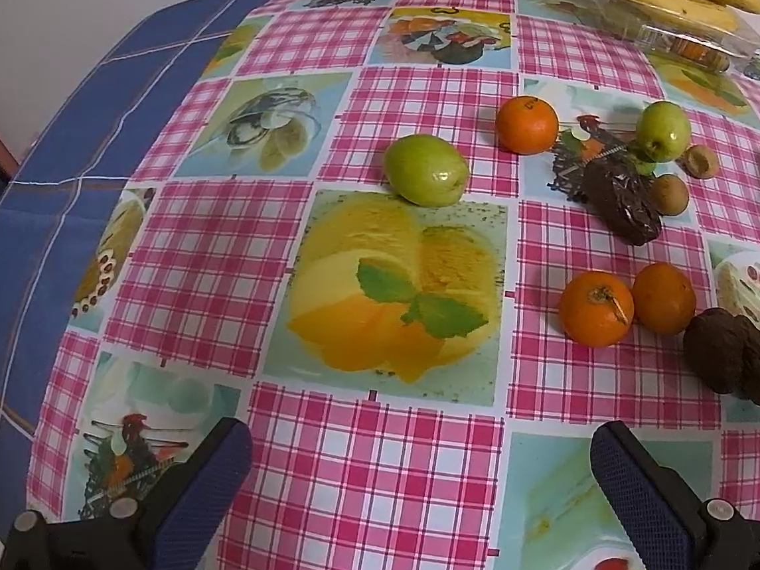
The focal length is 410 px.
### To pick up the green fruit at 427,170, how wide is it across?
Close to 4.6 centimetres.

